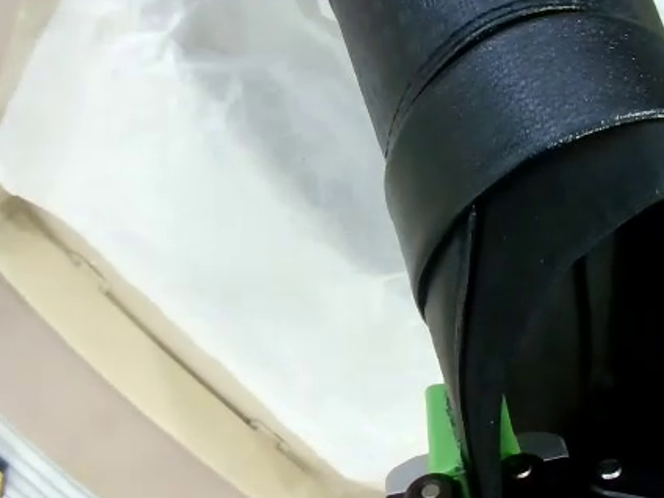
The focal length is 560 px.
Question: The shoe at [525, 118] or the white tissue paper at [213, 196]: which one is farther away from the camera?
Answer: The white tissue paper.

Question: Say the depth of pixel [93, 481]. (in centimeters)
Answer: Approximately 44.5 centimeters.

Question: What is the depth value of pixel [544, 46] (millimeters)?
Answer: Approximately 87 millimeters.

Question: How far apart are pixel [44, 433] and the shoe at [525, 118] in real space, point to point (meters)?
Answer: Approximately 0.480 meters.

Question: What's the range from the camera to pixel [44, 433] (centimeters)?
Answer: Approximately 43.0 centimeters.

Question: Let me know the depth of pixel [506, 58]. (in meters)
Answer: Approximately 0.090 meters.

